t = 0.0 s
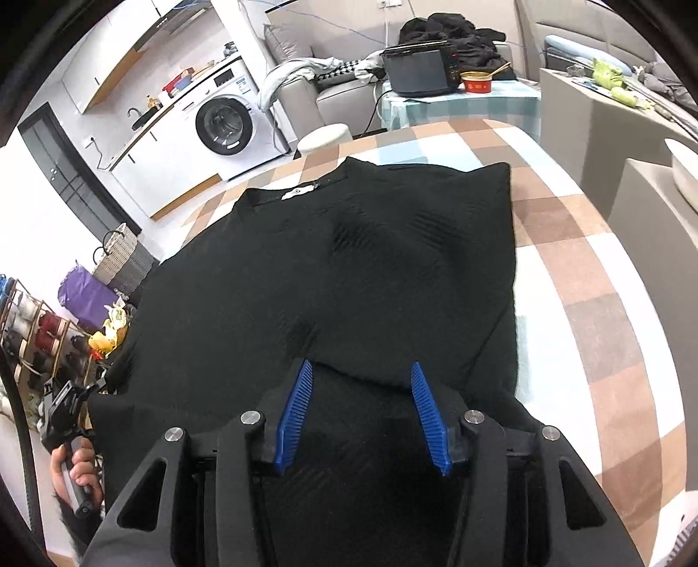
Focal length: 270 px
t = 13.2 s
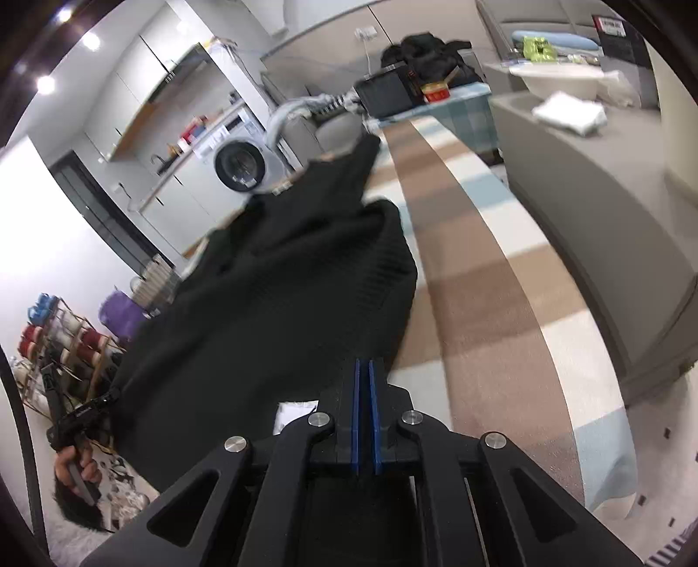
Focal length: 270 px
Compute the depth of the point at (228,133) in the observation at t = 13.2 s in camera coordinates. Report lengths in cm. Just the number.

163.9

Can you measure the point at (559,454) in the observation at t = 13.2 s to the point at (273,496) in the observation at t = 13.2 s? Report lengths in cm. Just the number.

12.6

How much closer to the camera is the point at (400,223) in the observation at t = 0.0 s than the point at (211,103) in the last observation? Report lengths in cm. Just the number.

162.1

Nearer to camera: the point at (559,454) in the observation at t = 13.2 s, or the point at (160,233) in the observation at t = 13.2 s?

point at (559,454) in the observation at t = 13.2 s

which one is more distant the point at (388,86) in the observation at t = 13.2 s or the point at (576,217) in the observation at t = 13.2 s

point at (388,86) in the observation at t = 13.2 s

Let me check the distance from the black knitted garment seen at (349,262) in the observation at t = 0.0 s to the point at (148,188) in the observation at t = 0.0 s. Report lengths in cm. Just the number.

289.3

